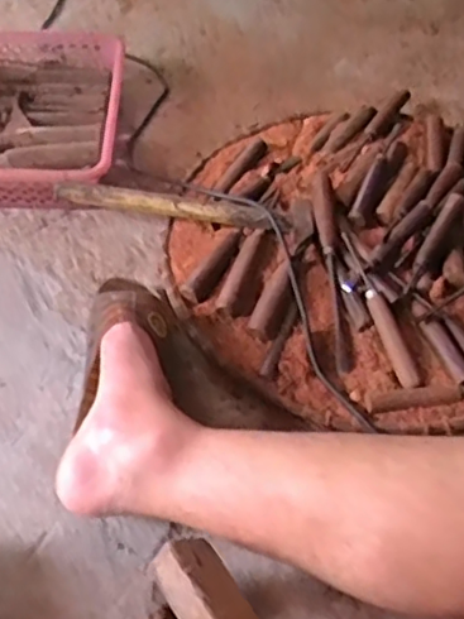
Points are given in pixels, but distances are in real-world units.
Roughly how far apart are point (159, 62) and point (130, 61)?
5.0cm

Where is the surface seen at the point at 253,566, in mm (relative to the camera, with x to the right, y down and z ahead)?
(19, 227, 690)

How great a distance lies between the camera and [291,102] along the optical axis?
3.456 feet

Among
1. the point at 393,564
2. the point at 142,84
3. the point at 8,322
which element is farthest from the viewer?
the point at 142,84

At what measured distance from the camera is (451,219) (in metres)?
0.868

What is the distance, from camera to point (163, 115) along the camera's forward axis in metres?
1.040

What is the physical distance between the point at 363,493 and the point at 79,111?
0.642 metres

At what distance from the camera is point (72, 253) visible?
35.40 inches

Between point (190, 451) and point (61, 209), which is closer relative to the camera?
point (190, 451)

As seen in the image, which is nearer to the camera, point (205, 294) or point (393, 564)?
point (393, 564)

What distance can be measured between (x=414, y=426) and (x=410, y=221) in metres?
0.237

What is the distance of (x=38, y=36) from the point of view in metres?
1.029

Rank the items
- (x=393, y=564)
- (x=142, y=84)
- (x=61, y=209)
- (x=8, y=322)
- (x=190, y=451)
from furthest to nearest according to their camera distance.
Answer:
1. (x=142, y=84)
2. (x=61, y=209)
3. (x=8, y=322)
4. (x=190, y=451)
5. (x=393, y=564)

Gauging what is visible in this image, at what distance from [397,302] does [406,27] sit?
20.21 inches

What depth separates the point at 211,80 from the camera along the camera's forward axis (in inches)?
42.61

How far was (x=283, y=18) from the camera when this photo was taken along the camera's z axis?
1.137 m

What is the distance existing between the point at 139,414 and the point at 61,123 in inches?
18.86

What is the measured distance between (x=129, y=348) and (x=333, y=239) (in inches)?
11.76

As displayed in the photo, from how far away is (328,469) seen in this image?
2.006 ft

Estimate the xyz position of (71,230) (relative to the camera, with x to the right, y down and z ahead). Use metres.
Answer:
(-0.197, -0.097, 0.919)

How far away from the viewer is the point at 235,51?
1.108 metres

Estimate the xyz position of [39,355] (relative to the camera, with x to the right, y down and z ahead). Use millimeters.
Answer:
(-206, 49, 811)

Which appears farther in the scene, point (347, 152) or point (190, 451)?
point (347, 152)
